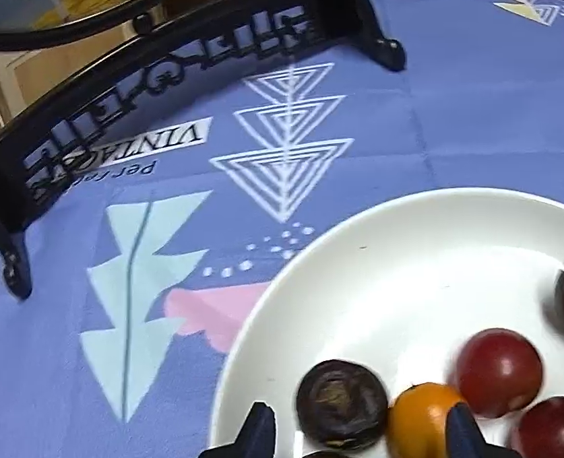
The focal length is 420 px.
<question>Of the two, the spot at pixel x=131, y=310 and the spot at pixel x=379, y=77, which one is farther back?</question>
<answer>The spot at pixel x=379, y=77.</answer>
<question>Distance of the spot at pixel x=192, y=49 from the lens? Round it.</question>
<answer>Approx. 33 centimetres.</answer>
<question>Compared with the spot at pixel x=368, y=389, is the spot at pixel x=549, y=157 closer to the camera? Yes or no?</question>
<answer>No.</answer>
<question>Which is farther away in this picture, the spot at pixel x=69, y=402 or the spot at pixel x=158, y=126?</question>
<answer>The spot at pixel x=158, y=126.</answer>
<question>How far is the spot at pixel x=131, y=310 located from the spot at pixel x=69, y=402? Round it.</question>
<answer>Approx. 7 centimetres.</answer>
